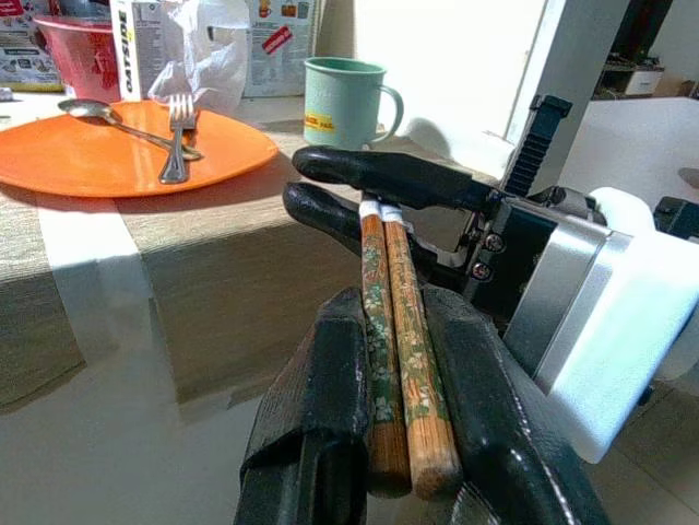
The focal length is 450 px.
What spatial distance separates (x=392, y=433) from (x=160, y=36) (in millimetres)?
535

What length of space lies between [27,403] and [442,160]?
418 mm

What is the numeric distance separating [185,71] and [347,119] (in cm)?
18.7

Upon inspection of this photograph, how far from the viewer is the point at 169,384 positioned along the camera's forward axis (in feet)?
1.195

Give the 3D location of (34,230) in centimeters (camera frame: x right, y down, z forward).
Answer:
(-20.5, -1.9, 28.2)

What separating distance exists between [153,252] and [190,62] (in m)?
0.278

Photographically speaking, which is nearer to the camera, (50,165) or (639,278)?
(639,278)

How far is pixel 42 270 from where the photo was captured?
0.818ft

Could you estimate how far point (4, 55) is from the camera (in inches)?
20.66

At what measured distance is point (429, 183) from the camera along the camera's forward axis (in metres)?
0.154

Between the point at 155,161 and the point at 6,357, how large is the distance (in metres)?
0.192

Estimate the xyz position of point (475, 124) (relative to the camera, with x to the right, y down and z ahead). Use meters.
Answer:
(0.130, -0.146, 0.472)

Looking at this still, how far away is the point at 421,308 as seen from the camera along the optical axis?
0.086m

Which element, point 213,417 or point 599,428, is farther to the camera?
point 213,417

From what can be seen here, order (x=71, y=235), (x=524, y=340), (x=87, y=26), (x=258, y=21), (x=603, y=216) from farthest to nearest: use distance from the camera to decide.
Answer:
(x=258, y=21) → (x=87, y=26) → (x=71, y=235) → (x=603, y=216) → (x=524, y=340)

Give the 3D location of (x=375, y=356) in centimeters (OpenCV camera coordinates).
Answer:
(0.4, 1.6, 7.4)

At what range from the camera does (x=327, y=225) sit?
0.168 metres

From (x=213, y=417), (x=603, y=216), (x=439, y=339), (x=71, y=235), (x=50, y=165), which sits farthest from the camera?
(x=213, y=417)

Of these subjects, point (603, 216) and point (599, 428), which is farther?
point (603, 216)

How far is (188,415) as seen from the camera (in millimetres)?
399

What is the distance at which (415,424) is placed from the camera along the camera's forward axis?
6.1 centimetres

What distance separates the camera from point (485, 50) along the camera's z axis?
0.445 metres

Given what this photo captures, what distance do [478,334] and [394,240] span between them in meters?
0.054
